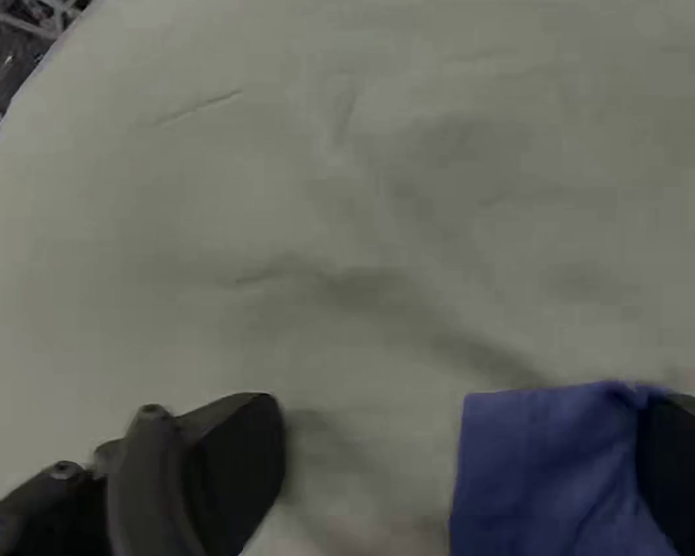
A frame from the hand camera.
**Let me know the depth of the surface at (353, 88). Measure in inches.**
Around 6 in.

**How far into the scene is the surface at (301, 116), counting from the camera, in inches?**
Around 6 in.

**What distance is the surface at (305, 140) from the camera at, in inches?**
Around 6 in.

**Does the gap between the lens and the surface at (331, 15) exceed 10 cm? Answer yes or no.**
Yes.

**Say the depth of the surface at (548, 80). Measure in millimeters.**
Around 126 mm.

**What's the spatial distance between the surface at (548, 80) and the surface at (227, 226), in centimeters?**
Around 16 cm.

